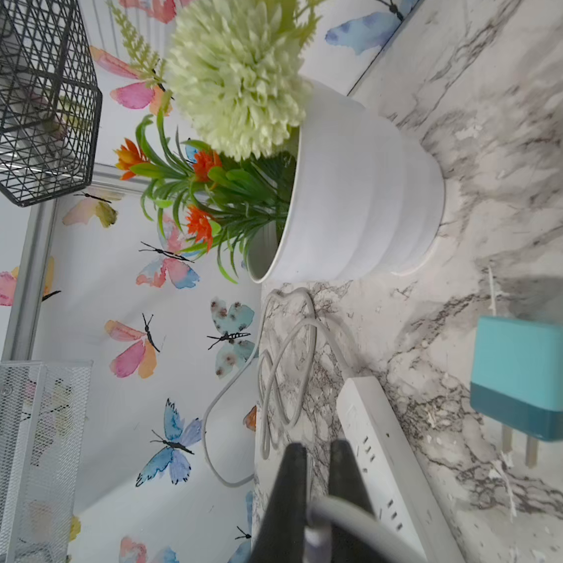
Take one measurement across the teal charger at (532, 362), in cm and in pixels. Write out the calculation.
Actual size: about 4.4 cm
Edge pixels: (523, 433), (537, 323)
Size in pixels = sqrt((537 - 523)^2 + (433 - 323)^2) = 111 px
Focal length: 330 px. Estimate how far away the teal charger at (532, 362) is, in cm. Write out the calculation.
Distance from the camera = focal length * actual size / size in pixels = 330 * 4.4 / 111 = 13.1 cm
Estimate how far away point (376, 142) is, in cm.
19.4
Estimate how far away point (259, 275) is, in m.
0.238
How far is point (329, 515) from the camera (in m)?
0.070
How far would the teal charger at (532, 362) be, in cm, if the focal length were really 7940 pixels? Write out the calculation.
Distance from the camera = focal length * actual size / size in pixels = 7940 * 4.4 / 111 = 314.7 cm
